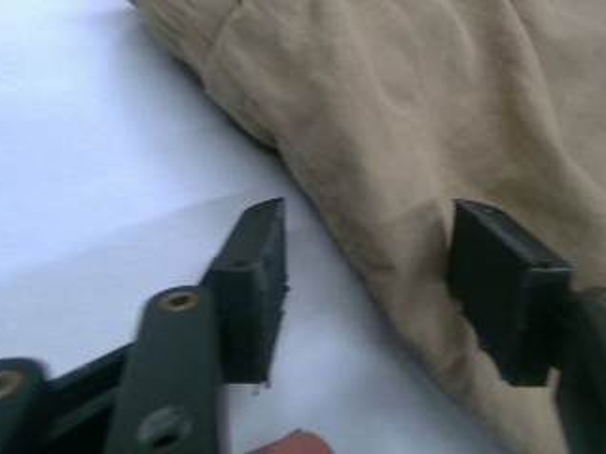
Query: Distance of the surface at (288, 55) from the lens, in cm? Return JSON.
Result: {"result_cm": 10.7}
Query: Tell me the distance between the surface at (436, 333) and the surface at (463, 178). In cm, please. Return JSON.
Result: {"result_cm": 6.5}
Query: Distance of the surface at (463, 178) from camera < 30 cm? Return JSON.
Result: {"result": true}
